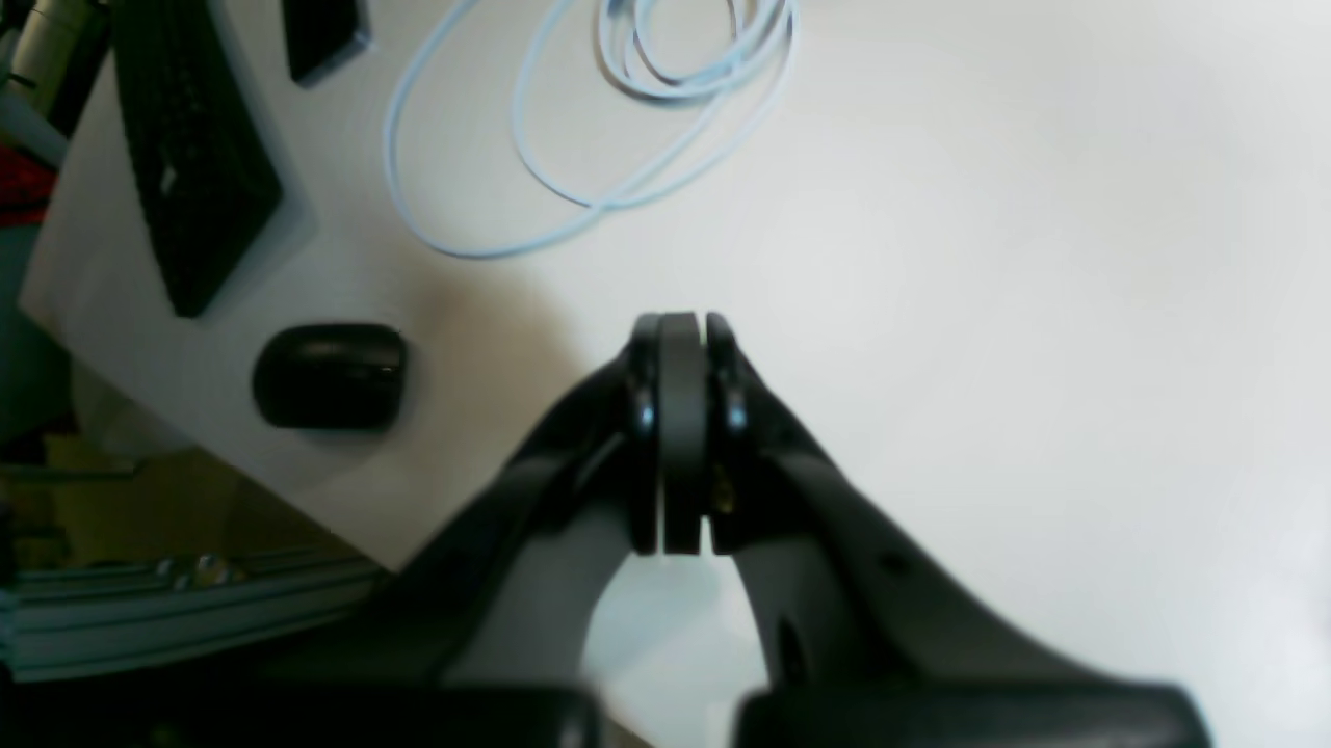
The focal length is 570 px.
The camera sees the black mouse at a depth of 322 millimetres.
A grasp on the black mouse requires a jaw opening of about 62 millimetres.
